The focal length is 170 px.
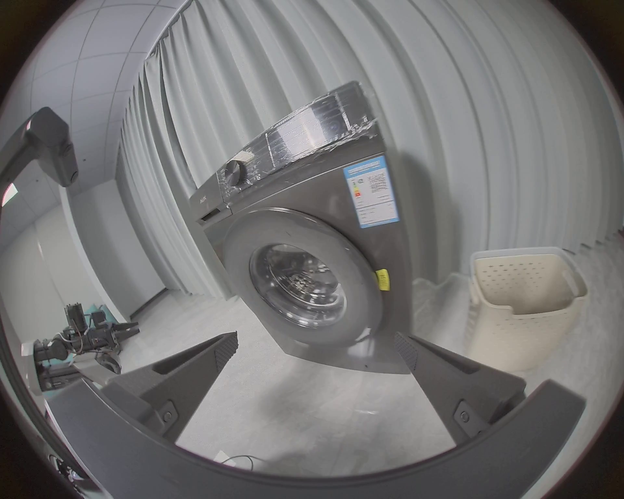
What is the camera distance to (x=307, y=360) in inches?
27.90

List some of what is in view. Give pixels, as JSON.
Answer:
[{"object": "laundry basket", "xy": [520, 325]}]

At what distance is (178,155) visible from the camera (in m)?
1.004

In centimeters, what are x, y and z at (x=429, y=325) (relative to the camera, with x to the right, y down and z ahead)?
(52.7, 34.0, 62.4)

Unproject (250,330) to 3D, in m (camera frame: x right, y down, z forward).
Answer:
(-0.429, 0.563, 1.057)

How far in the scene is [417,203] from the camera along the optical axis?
27.60 inches

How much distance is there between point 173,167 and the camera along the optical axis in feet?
3.479

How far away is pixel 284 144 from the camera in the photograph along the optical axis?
27.0 centimetres

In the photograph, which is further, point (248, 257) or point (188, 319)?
point (188, 319)

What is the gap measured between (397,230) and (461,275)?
867mm

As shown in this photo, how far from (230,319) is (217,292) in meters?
0.402

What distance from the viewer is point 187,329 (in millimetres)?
1330

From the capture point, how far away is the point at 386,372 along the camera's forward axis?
51.8cm

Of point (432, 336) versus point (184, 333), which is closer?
point (432, 336)

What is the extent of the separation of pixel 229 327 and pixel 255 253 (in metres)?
1.042

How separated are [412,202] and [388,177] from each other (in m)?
0.609

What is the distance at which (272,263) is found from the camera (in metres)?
0.542

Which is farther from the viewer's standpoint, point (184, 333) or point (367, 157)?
point (184, 333)
